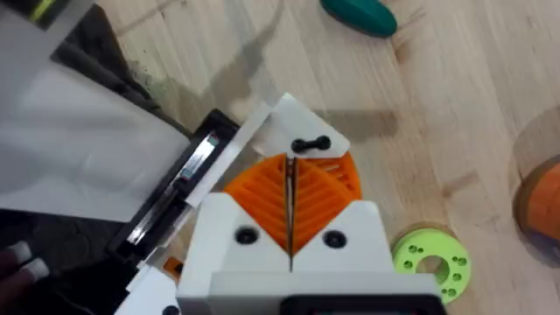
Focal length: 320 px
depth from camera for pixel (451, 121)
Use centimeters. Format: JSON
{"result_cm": 36.2}

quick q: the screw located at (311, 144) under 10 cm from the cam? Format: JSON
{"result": false}

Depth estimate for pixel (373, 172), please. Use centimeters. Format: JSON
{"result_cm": 37.1}

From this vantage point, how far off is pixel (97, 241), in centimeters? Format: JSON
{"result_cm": 37.4}

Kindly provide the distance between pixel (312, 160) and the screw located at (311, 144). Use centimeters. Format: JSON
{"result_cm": 1.7}

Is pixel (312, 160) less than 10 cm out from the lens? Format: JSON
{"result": false}

